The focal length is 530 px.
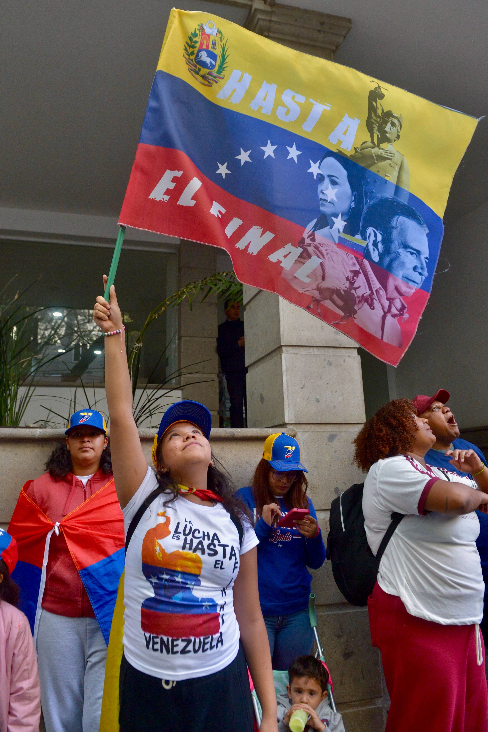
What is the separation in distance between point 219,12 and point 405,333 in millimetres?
3741

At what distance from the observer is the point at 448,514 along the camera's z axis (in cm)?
239

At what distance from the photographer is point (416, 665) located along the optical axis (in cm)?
238

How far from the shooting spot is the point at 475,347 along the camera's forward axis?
775 centimetres

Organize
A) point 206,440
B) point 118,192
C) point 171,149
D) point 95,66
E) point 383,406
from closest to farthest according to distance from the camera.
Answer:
point 206,440
point 171,149
point 383,406
point 95,66
point 118,192

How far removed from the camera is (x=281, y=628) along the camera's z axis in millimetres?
3055

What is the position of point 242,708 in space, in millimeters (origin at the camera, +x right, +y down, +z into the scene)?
(-4, 1021, 1592)

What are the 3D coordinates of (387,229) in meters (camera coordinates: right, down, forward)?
(0.73, -0.69, 2.71)

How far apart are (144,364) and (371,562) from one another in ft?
20.6

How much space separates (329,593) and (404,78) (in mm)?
5082

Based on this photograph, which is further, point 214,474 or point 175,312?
point 175,312

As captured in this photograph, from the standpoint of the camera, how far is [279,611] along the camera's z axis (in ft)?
9.87

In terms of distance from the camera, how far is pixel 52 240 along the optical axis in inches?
320

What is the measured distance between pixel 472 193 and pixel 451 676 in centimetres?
664

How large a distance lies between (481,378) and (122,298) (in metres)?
5.55

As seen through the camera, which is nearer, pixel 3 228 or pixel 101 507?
pixel 101 507

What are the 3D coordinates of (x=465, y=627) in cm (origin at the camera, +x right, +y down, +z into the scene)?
(99, 117, 239)

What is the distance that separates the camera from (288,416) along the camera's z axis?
3863mm

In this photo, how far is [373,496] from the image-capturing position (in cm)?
268

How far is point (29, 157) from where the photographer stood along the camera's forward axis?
22.0 ft

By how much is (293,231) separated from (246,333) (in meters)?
2.24

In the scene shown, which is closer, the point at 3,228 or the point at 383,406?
the point at 383,406

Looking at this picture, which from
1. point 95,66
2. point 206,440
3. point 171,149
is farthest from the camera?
point 95,66
